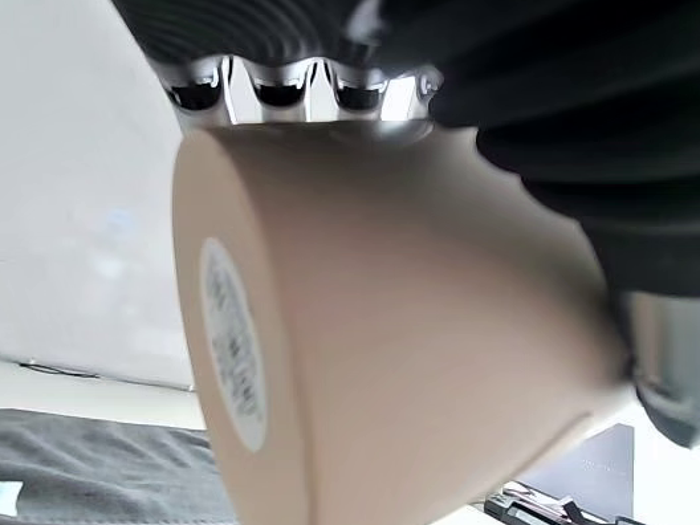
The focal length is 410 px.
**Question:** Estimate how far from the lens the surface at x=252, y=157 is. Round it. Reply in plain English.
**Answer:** The range from the camera to the surface at x=252, y=157 is 8 centimeters.

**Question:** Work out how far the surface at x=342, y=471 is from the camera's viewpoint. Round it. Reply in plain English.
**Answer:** The image puts the surface at x=342, y=471 at a depth of 7 centimeters.

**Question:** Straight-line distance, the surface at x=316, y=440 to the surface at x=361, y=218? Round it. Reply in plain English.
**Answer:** The real-world distance between the surface at x=316, y=440 and the surface at x=361, y=218 is approximately 4 centimeters.

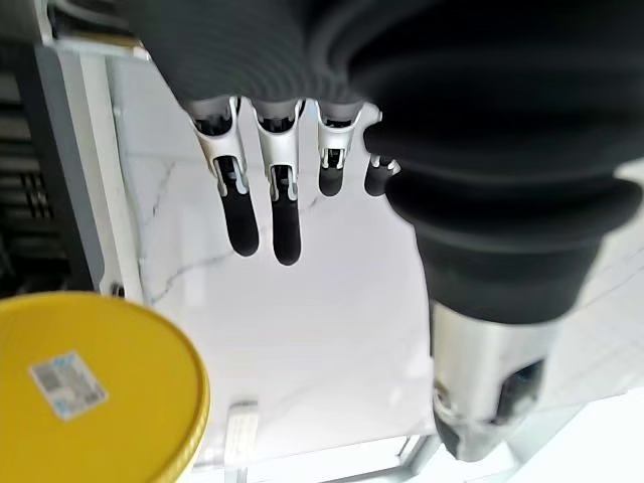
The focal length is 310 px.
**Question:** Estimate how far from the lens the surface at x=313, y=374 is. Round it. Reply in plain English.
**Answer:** The range from the camera to the surface at x=313, y=374 is 84 centimeters.

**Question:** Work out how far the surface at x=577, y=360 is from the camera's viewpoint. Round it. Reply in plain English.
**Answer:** The image puts the surface at x=577, y=360 at a depth of 109 centimeters.

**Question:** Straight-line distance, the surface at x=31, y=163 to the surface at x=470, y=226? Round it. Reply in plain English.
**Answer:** The real-world distance between the surface at x=31, y=163 and the surface at x=470, y=226 is approximately 38 centimeters.

